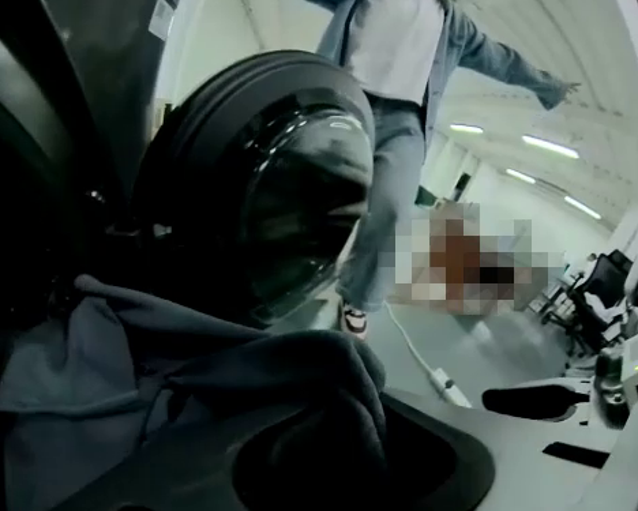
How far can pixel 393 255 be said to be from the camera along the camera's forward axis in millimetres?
562

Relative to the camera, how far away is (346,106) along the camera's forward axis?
0.253 m

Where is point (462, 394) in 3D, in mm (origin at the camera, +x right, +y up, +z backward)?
(540, -523, -556)

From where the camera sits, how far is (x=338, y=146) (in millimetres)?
270

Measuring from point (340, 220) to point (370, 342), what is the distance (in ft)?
1.820

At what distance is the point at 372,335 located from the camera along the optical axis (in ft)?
2.492

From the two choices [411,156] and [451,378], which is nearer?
[411,156]

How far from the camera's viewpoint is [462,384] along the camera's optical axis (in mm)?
595

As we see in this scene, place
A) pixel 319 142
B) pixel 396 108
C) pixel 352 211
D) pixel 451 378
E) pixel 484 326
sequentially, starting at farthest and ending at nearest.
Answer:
pixel 484 326
pixel 451 378
pixel 396 108
pixel 352 211
pixel 319 142

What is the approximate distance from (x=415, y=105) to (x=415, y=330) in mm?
868

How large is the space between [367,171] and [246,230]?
25.7cm

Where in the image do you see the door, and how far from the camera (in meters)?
(266, 186), 0.205 meters

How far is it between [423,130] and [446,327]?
3.032 ft

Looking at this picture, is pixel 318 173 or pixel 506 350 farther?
pixel 506 350

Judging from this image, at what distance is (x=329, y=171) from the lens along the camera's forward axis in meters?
0.282

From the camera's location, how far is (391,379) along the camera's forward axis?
0.593 meters

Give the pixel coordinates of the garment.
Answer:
(115, 378)

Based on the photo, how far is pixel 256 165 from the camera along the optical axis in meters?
0.187

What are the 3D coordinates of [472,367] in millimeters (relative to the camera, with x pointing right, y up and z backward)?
(687, -494, -686)
